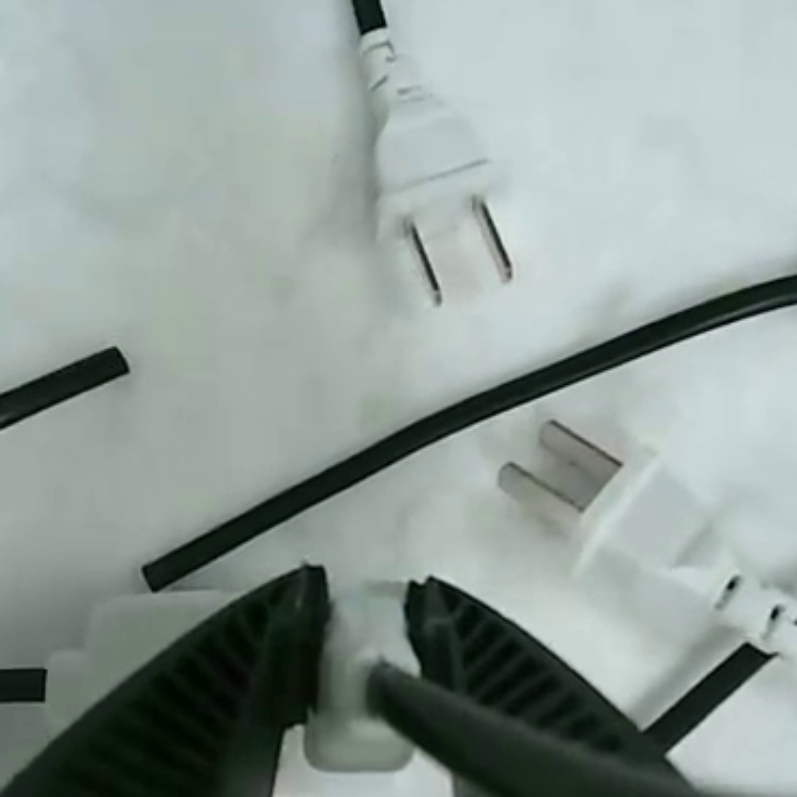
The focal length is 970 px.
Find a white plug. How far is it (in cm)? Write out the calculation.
Position in the image: (434, 174)
Opposite edges: (376, 172), (485, 153)
Size in the image = sqrt((485 - 376)^2 + (172 - 153)^2) = 111 px
Real size: about 1.9 cm
Distance from the camera = focal length * real size / size in the image = 970 * 1.9 / 111 = 16.6 cm
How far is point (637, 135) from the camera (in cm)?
18.0
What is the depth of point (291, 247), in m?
0.175
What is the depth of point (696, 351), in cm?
17.2
